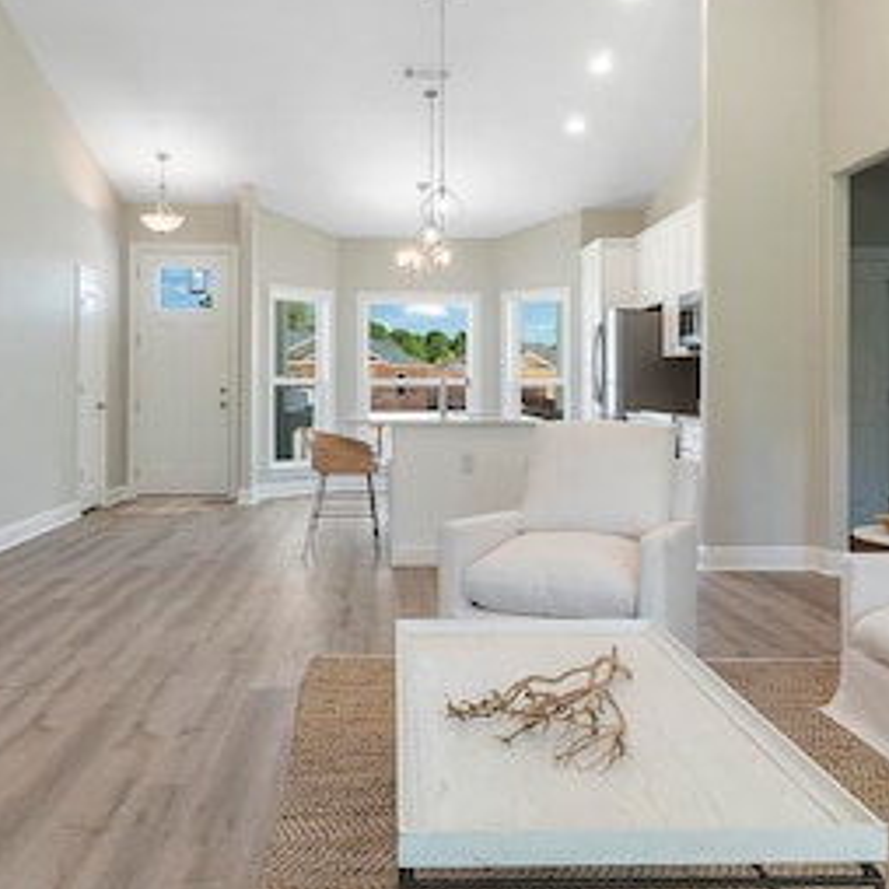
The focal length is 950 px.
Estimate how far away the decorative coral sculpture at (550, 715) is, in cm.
172.5
